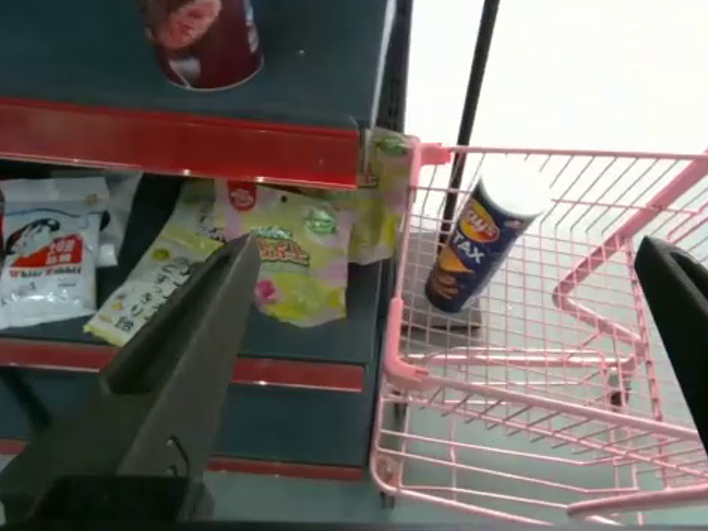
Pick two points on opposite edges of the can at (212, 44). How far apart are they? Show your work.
Physical span ≈ 6.0 cm
Edges: (153, 44), (258, 44)
Apparent span = 258 − 153 = 105 px
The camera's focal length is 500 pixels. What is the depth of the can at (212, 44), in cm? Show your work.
Distance from the camera = focal length × physical span ÷ apparent span = 500 × 6.0 ÷ 105 = 28.6 cm
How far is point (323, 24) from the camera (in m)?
0.361
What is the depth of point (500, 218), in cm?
44.5
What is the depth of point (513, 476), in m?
1.069
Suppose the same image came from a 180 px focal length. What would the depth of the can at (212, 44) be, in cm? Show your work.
Distance from the camera = focal length × physical span ÷ apparent span = 180 × 6.0 ÷ 105 = 10.3 cm
